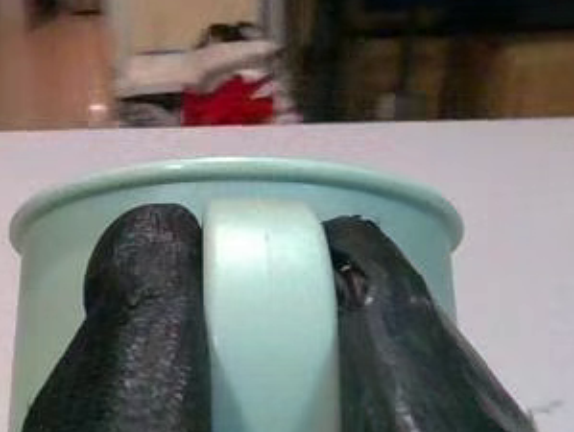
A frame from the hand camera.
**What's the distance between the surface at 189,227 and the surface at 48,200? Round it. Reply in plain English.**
Around 4 centimeters.

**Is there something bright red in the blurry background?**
Yes, a bright red patch is visible in the background.

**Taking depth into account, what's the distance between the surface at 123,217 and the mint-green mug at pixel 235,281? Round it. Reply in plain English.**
Close to 2 centimeters.

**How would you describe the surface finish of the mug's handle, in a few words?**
Smooth and slightly shiny

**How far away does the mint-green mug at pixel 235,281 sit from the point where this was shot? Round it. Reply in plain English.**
It's 8 centimeters away.

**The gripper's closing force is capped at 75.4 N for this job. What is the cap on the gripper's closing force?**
The closing force is capped at 75.4 N.

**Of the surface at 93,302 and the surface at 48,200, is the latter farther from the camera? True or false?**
True

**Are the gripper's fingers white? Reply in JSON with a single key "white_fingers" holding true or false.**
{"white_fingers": false}

